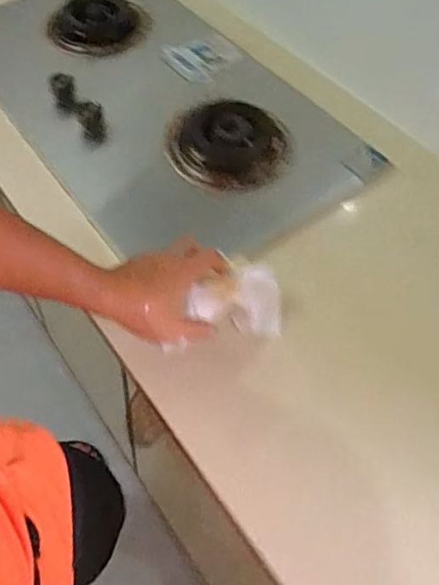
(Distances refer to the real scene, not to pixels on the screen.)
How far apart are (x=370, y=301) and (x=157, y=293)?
1.830 feet

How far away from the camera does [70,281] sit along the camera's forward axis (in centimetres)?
49.8

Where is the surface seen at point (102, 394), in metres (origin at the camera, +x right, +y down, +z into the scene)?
(-0.304, 0.248, 1.376)

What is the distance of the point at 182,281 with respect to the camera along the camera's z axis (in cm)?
57.0

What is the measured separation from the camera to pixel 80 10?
947mm

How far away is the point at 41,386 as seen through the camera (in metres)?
1.562

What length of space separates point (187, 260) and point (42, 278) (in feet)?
0.547

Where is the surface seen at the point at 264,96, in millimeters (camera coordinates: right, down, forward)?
(73, -345, 916)

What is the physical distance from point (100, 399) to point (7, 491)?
1.021 metres

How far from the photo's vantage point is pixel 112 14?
0.950m

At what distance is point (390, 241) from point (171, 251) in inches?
19.50

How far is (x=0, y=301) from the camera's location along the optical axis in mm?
1542

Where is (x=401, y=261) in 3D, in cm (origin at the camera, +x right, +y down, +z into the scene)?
(30.1, -6.2, 96.5)

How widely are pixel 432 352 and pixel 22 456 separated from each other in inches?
27.51

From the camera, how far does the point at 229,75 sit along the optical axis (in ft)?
3.064

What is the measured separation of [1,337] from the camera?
60.86 inches

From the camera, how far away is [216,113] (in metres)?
0.833
